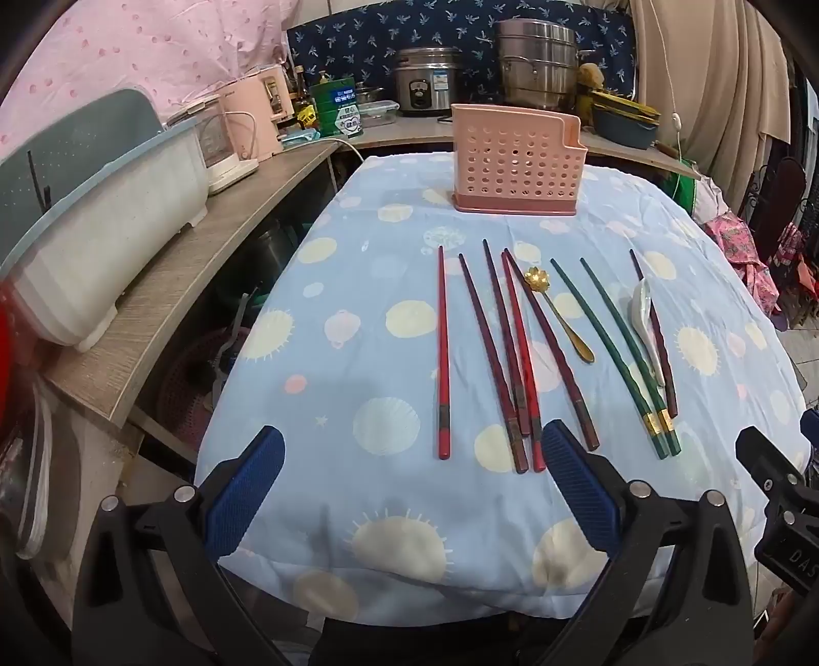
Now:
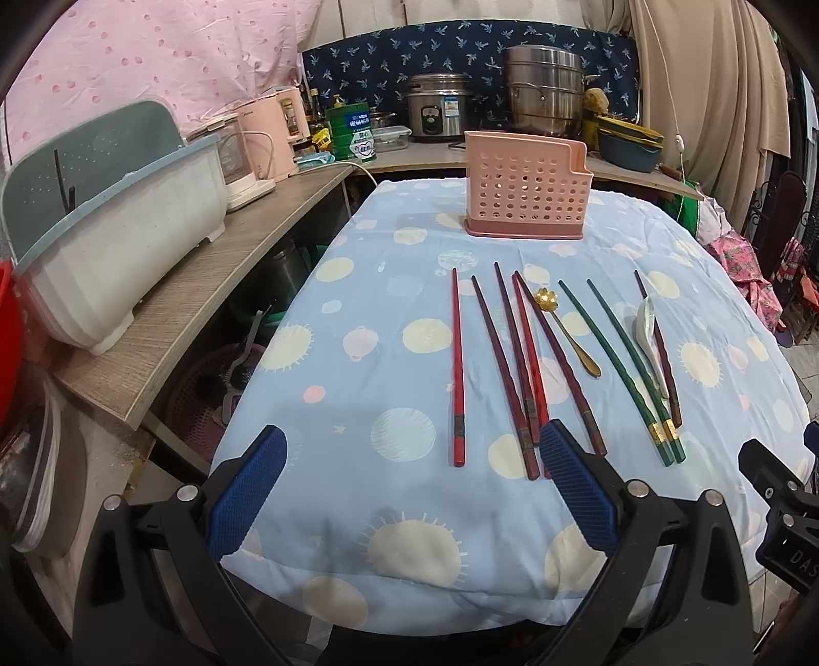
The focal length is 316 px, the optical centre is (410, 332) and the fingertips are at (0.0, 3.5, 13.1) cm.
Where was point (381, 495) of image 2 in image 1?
[366, 491]
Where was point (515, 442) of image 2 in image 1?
[502, 433]
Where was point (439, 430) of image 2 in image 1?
[423, 421]
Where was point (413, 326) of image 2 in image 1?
[397, 308]
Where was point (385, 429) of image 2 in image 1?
[368, 420]
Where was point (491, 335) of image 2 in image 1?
[478, 317]
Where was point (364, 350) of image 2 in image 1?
[345, 336]
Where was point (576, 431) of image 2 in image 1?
[569, 423]
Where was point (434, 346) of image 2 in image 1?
[418, 329]
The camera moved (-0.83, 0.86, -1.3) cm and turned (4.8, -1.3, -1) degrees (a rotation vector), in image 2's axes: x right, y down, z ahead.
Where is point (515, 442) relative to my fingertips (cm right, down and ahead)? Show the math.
Match in image 1: (502, 433)
Lens distortion: too large to triangulate
Depth ~ 21.2 cm
Right of the camera ~ 7.7 cm
Down from the camera ~ 8.0 cm
Offset = (right, down, depth) - fingertips = (7.7, 8.0, 21.2) - (0.0, 3.5, 13.1) = (7.7, 4.5, 8.1) cm
If I closed now, would that point be between the fingertips? no
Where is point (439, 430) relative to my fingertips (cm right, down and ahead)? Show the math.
Match in image 1: (423, 421)
Lens distortion: too large to triangulate
Depth ~ 22.7 cm
Right of the camera ~ 2.1 cm
Down from the camera ~ 7.3 cm
Offset = (right, down, depth) - fingertips = (2.1, 7.3, 22.7) - (0.0, 3.5, 13.1) = (2.1, 3.8, 9.6) cm
If I closed now, would that point be between the fingertips? no
